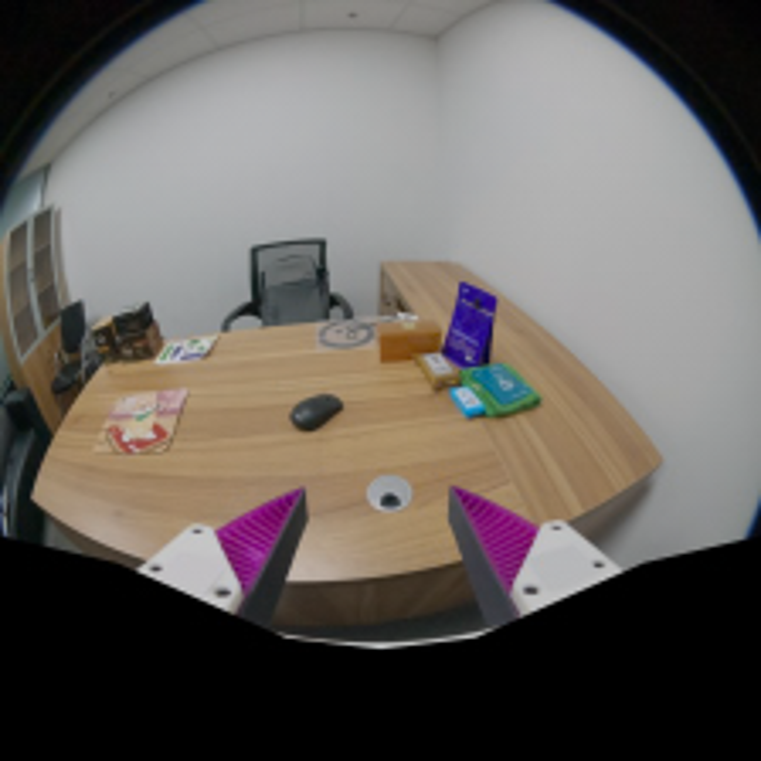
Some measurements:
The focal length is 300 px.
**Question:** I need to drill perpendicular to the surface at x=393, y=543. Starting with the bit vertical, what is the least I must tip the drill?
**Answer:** 0 degrees

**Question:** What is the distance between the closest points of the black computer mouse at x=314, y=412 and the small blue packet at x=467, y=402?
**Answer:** 229 mm

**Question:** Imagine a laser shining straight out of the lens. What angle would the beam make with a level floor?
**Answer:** 37 degrees

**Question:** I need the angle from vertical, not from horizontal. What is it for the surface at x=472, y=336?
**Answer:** 11 degrees

